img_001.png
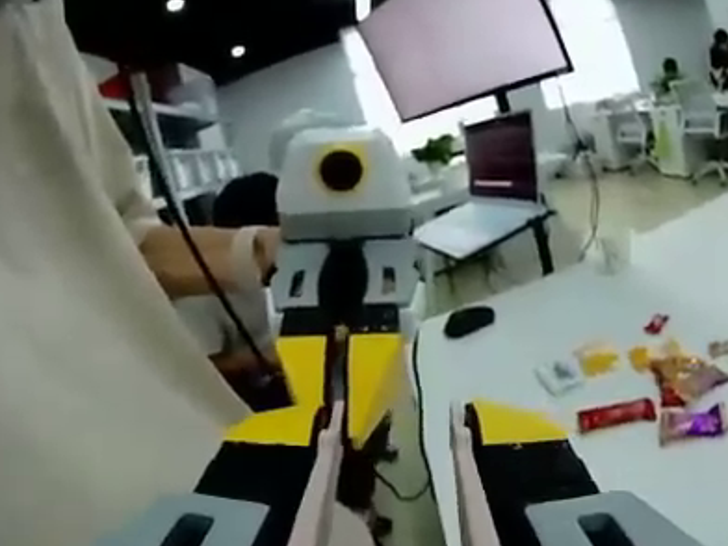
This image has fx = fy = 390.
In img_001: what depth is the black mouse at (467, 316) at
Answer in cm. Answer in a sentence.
In camera coordinates, the black mouse at (467, 316) has a depth of 72 centimetres.
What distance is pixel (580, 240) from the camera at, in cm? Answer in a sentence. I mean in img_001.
From the look of it, pixel (580, 240) is 272 centimetres from the camera.
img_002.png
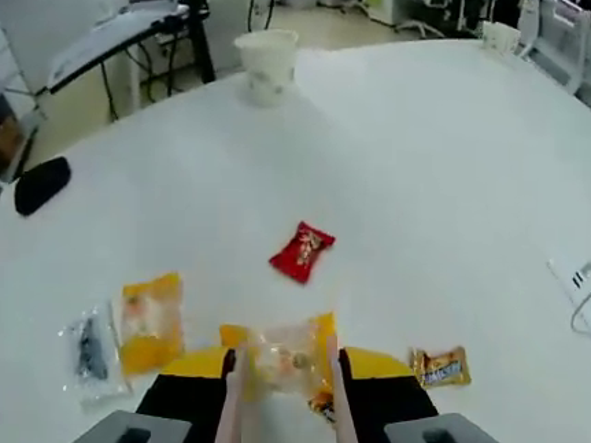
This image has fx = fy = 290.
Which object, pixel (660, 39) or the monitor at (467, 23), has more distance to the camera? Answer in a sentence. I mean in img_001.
Of pixel (660, 39) and the monitor at (467, 23), the more remote from the camera is pixel (660, 39).
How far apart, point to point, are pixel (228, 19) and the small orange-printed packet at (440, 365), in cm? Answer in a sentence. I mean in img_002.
The estimated distance from the small orange-printed packet at (440, 365) to pixel (228, 19) is 217 centimetres.
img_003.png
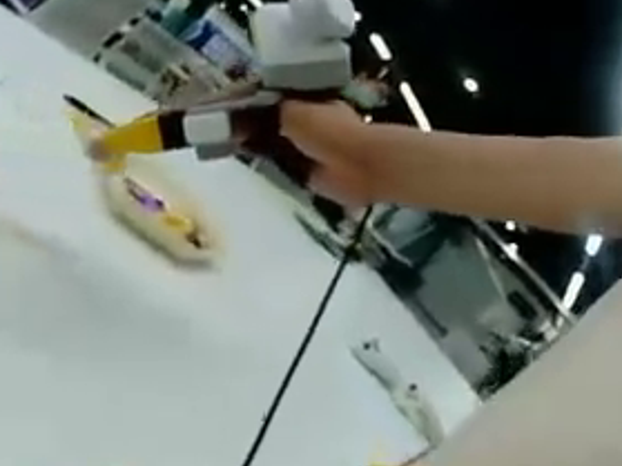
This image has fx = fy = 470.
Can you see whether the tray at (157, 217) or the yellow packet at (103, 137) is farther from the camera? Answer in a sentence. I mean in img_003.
Of the tray at (157, 217) and the yellow packet at (103, 137), the one farther from the camera is the tray.
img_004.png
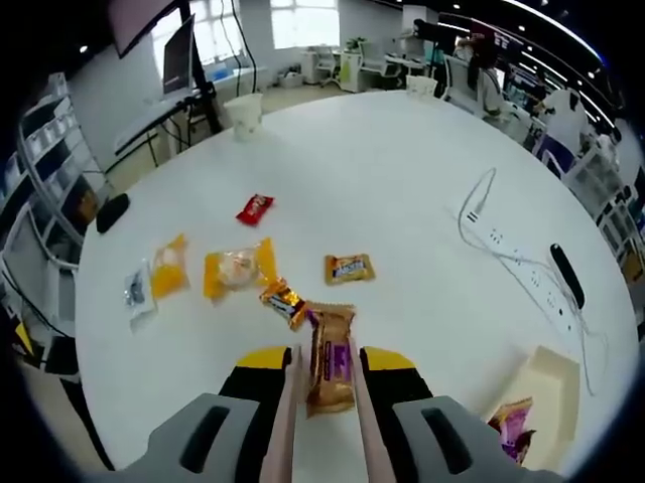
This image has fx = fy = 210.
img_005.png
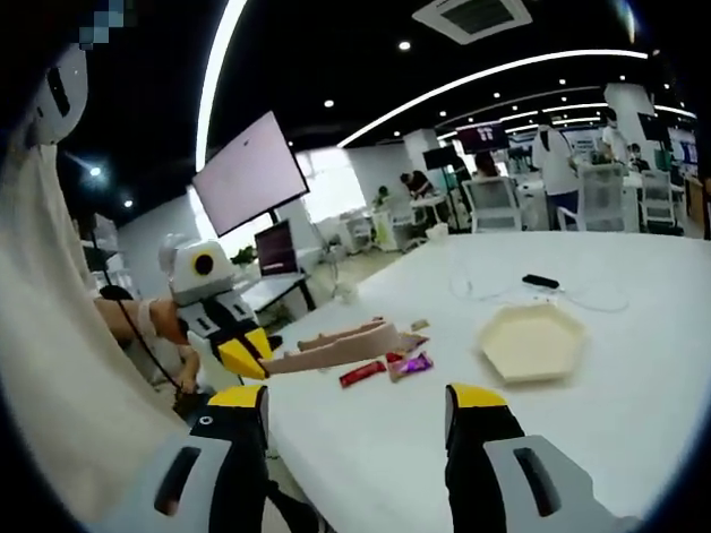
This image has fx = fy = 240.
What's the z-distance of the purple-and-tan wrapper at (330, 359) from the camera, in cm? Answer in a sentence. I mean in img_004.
From the look of it, the purple-and-tan wrapper at (330, 359) is 12 centimetres from the camera.
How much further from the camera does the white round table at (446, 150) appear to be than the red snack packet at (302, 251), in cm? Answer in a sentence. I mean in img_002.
From the camera, the white round table at (446, 150) is more distant than the red snack packet at (302, 251) by 8 centimetres.
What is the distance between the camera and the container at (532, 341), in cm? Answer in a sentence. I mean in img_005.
The container at (532, 341) sits 35 centimetres from the camera.
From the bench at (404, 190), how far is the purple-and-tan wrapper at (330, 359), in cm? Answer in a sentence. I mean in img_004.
The segment joining the bench at (404, 190) and the purple-and-tan wrapper at (330, 359) has a length of 22 centimetres.
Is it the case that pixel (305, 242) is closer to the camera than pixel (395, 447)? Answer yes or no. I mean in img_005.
No
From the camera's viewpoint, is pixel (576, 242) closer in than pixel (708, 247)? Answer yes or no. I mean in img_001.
No
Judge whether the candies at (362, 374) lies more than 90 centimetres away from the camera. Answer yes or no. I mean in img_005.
No
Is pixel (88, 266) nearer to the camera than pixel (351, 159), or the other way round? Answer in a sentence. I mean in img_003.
Between pixel (351, 159) and pixel (88, 266), the one closer to the camera is pixel (351, 159).
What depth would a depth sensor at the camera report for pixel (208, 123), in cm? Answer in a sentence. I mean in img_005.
The distance from the camera to pixel (208, 123) comes out to 195 centimetres.
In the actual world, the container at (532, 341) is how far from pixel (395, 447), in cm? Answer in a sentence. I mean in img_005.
Between the container at (532, 341) and pixel (395, 447), the distance is 31 centimetres.
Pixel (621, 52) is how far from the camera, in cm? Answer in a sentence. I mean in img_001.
Along the camera's viewing axis, pixel (621, 52) is 391 centimetres out.
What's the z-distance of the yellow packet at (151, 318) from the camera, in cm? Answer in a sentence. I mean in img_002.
The range from the camera to the yellow packet at (151, 318) is 16 centimetres.
